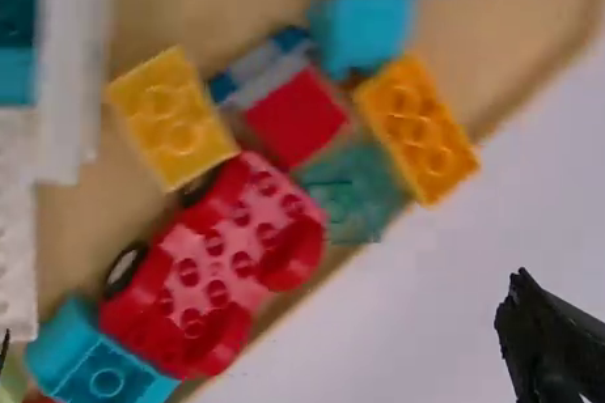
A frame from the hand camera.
1. How much farther forward along the approach axis is the yellow block located at (172, 117) than the fingertips?
[A] 4.3 inches [B] 8.2 inches
A
2. How much farther forward along the approach axis is the orange-yellow block located at (418, 128) than the fingertips?
[A] 10.4 inches [B] 21.7 inches [C] 5.0 inches
C
3. Looking at the gripper, is the orange-yellow block located at (418, 128) off to its left or its right?
[A] left [B] right
B
